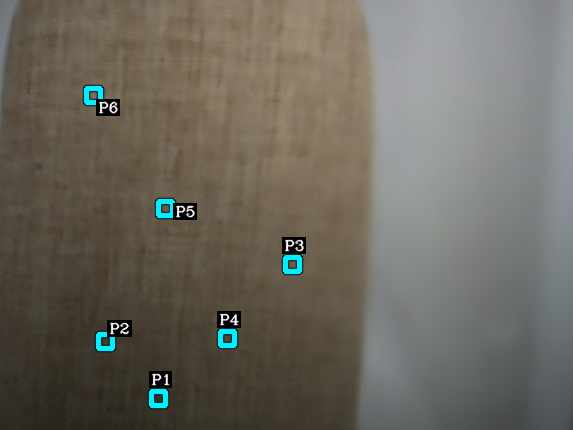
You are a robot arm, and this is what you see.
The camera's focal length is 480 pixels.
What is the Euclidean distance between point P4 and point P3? Straight-line distance, point P4 to point P3: 0.5 in.
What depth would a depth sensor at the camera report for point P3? Relative to the camera, point P3 sits at a depth of 2.7 in.
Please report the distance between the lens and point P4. The scene depth at point P4 is 2.6 in.
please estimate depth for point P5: Point P5 appears at a camera distance of 2.5 in.
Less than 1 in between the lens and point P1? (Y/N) N
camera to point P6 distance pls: The depth of point P6 is 2.5 in.
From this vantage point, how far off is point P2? Point P2 has a depth from the camera of 2.4 in.
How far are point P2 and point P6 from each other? The actual distance between point P2 and point P6 is close to 1.2 in.
